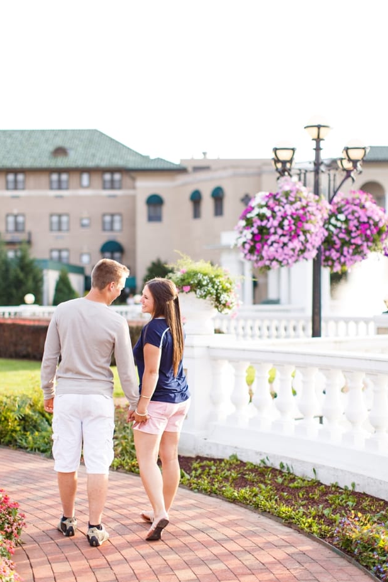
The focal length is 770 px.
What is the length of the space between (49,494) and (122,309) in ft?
74.0

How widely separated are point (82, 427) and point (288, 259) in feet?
24.4

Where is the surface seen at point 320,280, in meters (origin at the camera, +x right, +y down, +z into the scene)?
(2.24, -0.18, 13.74)

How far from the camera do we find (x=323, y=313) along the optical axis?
24962mm

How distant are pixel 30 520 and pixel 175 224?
5583 cm

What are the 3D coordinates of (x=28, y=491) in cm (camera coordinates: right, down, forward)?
(-153, 185, 711)

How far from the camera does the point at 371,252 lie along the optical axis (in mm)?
14301

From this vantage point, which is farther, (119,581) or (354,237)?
(354,237)

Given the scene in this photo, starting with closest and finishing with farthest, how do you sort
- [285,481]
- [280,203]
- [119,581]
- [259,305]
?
1. [119,581]
2. [285,481]
3. [280,203]
4. [259,305]

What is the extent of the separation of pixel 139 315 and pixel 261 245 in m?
16.4

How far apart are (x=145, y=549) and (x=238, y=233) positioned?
8.55 meters

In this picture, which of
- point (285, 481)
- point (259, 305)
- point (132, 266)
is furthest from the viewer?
point (132, 266)

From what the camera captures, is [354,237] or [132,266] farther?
[132,266]

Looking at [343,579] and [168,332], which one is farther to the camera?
[168,332]

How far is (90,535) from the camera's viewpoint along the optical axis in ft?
17.9

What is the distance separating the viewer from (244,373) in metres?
8.37

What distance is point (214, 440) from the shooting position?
8.48 metres

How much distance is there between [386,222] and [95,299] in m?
9.59

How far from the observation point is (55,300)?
163 ft

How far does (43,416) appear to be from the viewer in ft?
32.7

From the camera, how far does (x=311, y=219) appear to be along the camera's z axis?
12470mm

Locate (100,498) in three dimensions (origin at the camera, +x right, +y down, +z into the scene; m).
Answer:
(-0.67, 1.48, 5.50)

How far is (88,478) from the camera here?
5480 millimetres
